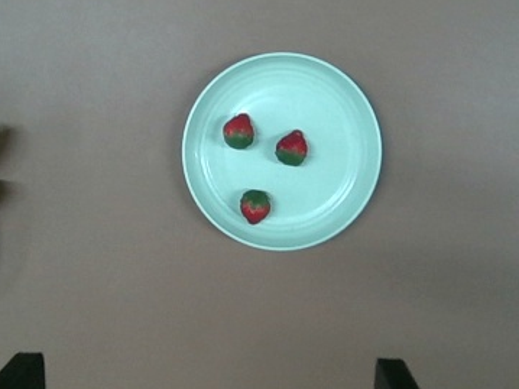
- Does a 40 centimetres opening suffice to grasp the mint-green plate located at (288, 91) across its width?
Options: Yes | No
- Yes
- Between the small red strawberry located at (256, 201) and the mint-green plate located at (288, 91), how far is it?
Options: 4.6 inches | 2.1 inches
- 4.6 inches
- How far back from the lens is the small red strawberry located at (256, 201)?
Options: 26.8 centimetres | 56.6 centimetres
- 56.6 centimetres
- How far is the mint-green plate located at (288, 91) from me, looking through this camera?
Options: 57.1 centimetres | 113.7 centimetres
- 57.1 centimetres
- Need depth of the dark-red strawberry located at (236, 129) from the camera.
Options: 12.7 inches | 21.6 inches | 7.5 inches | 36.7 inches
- 21.6 inches
